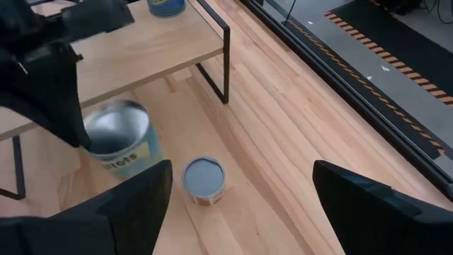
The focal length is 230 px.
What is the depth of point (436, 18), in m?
2.028
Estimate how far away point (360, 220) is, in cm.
7.6
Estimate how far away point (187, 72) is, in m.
0.535
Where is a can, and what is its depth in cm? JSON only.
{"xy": [124, 147], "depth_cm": 21.7}
